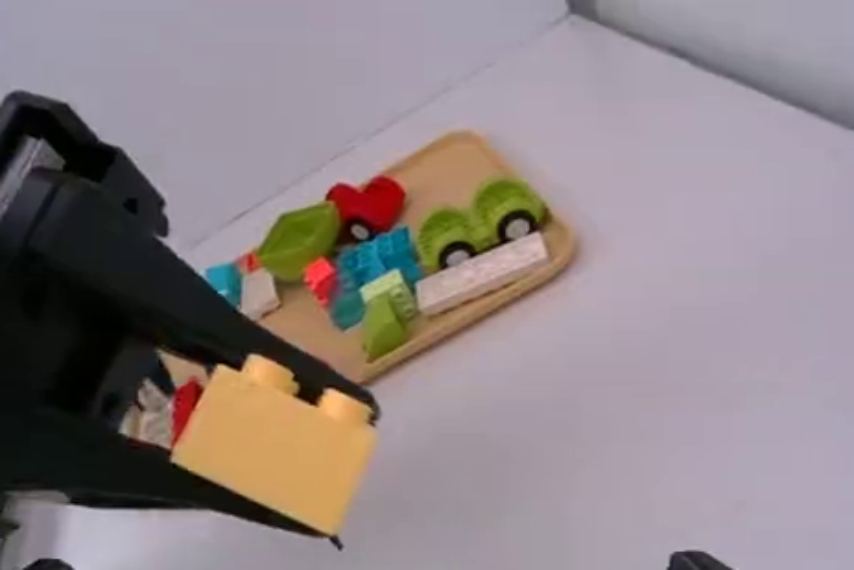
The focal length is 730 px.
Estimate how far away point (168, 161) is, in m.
0.784
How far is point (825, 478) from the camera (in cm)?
31.2
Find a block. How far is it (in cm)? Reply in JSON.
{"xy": [495, 268], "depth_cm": 50.7}
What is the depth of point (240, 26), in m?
0.726
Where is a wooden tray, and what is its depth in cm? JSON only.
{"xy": [445, 174], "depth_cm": 66.2}
